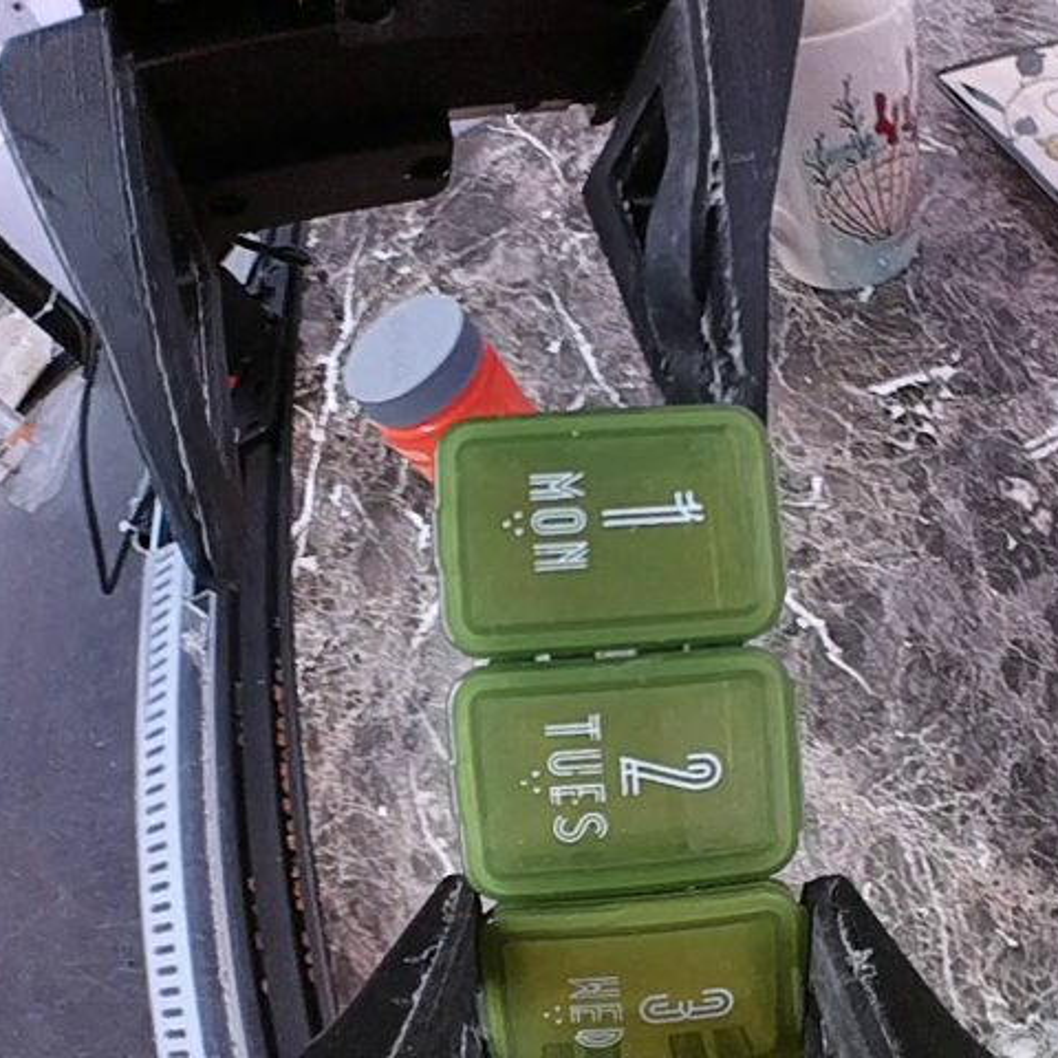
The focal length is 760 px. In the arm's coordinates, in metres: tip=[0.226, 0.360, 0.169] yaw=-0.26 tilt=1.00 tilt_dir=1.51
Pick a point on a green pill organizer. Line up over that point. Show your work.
Green pill organizer: pixel (671, 975)
Spot straight below the gripper: (645, 914)
Error right in the image ≈ 0.007 m
Error up in the image ≈ -0.007 m
Image right, in the arm's axes = (cos(yaw), sin(yaw)) = (cos(-0.26), sin(-0.26)) = (0.966, -0.257)
Image up, in the arm's axes = (-sin(yaw), cos(yaw)) = (0.257, 0.966)
Move = error right * image right + error up * image up = 0.007 * (0.966, -0.257) + (-0.007) * (0.257, 0.966) = (0.005, -0.009) m
Target = tip + move = (0.226, 0.360) + (0.005, -0.009) = (0.231, 0.351) m
Length of the move = sqrt(0.005^2 + (-0.009)^2) = 0.010 m
Lined up to begin with (within 0.02 m)? 0.010 < 0.02, so yes
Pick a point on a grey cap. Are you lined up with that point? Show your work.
Grey cap: pixel (415, 358)
Spot straight below the gripper: (645, 914)
Error right in the image ≈ -0.098 m
Error up in the image ≈ 0.175 m
Image right, in the arm's axes = (cos(yaw), sin(yaw)) = (cos(-0.26), sin(-0.26)) = (0.966, -0.257)
Image up, in the arm's axes = (-sin(yaw), cos(yaw)) = (0.257, 0.966)
Move = error right * image right + error up * image up = -0.098 * (0.966, -0.257) + 0.175 * (0.257, 0.966) = (-0.050, 0.194) m
Target = tip + move = (0.226, 0.360) + (-0.050, 0.194) = (0.176, 0.554) m
Length of the move = sqrt((-0.050)^2 + 0.194^2) = 0.200 m
Lined up (within 0.02 m)? 0.200 >= 0.02, so no
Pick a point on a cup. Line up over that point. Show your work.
Cup: pixel (847, 188)
Spot straight below the gripper: (645, 914)
Error right in the image ≈ 0.061 m
Error up in the image ≈ 0.264 m
Image right, in the arm's axes = (cos(yaw), sin(yaw)) = (cos(-0.26), sin(-0.26)) = (0.966, -0.257)
Image up, in the arm's axes = (-sin(yaw), cos(yaw)) = (0.257, 0.966)
Move = error right * image right + error up * image up = 0.061 * (0.966, -0.257) + 0.264 * (0.257, 0.966) = (0.127, 0.239) m
Target = tip + move = (0.226, 0.360) + (0.127, 0.239) = (0.353, 0.599) m
Length of the move = sqrt(0.127^2 + 0.239^2) = 0.271 m
Lined up to begin with (within 0.02 m)? 0.271 >= 0.02, so no
